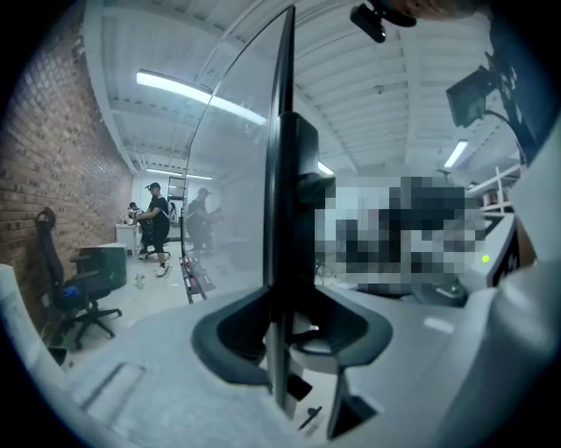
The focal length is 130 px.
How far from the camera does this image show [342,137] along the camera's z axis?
2.162 m

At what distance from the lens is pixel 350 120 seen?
5.458ft

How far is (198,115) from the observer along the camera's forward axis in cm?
157.9
